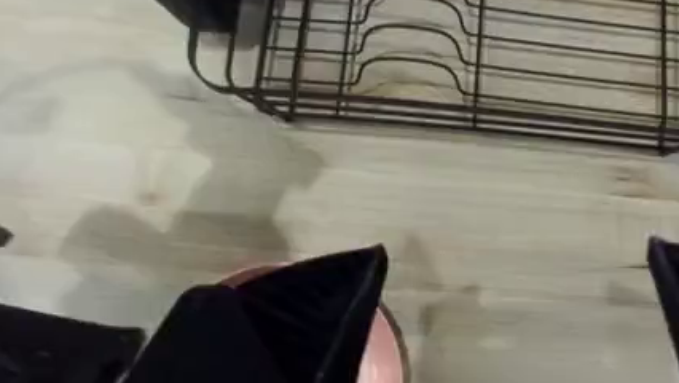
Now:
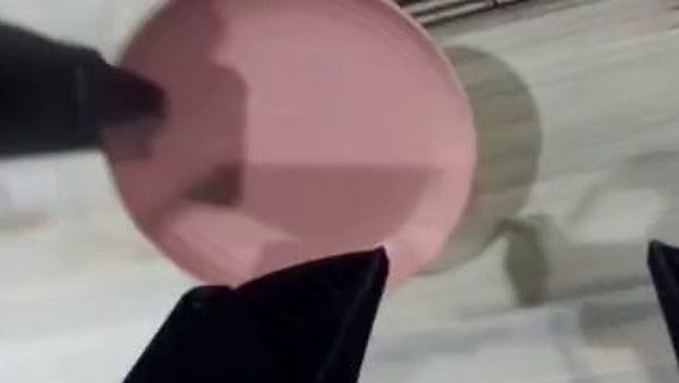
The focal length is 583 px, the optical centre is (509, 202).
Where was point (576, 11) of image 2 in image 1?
[539, 155]
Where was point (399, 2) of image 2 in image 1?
[393, 100]
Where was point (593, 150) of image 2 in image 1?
[523, 278]
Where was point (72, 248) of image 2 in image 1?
out of view
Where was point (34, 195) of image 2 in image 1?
out of view
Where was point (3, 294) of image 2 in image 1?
out of view
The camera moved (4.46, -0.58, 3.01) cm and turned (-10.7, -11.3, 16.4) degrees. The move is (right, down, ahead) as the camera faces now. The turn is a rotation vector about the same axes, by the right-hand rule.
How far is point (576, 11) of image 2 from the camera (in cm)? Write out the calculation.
In image 1: (539, 155)
Lens distortion: small
Without the rotation = (539, 155) rotated by (10.7, 11.3, -16.4) degrees = (627, 16)
Shift in x = 627 - 576 = 51 px
Pixels from centre = 627 - 509 = 118 px
Depth = (focal length × move right - pixels from centre × move ahead) / shift = (583 × 4.46 - 118 × 3.01) / 51 = (2600.18 - 355.18) / 51 = 2245 / 51 = 44.0 cm
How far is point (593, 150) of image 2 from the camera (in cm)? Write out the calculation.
In image 1: (523, 278)
Lens distortion: small
Without the rotation = (523, 278) rotated by (10.7, 11.3, -16.4) degrees = (644, 146)
Shift in x = 644 - 593 = 51 px
Pixels from centre = 644 - 509 = 135 px
Depth = (focal length × move right - pixels from centre × move ahead) / shift = (583 × 4.46 - 135 × 3.01) / 51 = (2600.18 - 406.35) / 51 = 2193.83 / 51 = 43.0 cm
